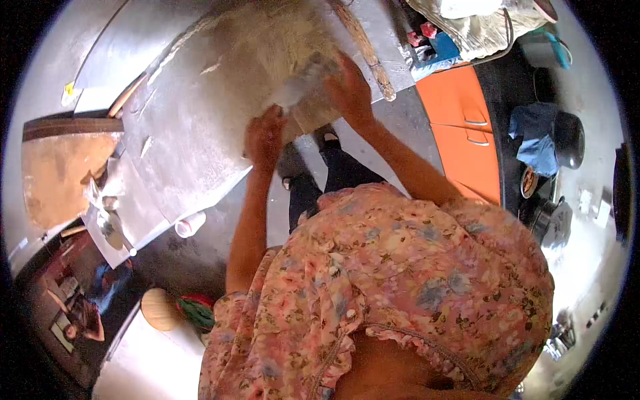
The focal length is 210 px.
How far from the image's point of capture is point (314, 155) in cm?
134.1

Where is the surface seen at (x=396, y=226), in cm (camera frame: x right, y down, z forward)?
(10.3, 3.8, 25.3)

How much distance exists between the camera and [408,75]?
44.4 centimetres

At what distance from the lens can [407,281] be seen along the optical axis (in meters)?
0.182

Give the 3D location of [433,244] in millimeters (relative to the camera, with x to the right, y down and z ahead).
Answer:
(132, 53, 202)

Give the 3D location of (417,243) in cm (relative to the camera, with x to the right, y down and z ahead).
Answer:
(11.4, 5.3, 21.0)

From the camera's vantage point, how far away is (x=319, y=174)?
1.368 meters

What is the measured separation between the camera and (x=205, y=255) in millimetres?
1729

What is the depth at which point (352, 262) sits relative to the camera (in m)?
0.219

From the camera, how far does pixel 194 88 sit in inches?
17.28

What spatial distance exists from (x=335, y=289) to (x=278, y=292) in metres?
0.088

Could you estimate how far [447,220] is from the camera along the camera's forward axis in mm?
227

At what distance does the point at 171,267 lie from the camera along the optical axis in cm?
182.6
